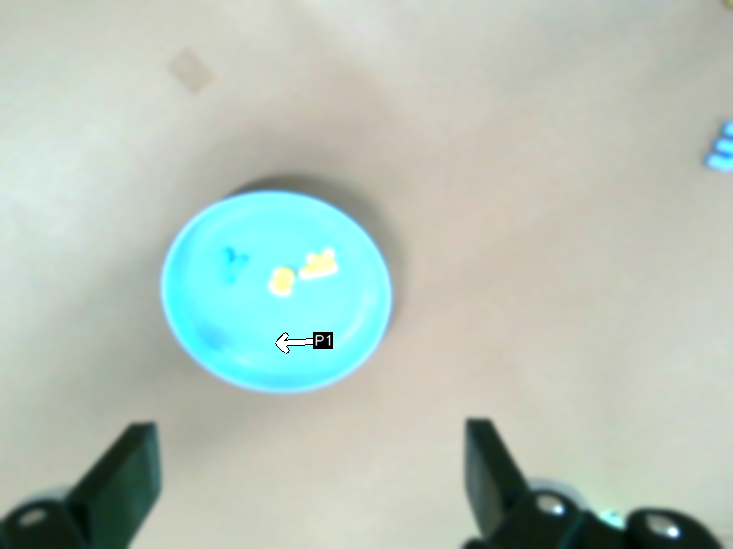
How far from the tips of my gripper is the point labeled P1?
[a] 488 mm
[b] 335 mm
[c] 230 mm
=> b
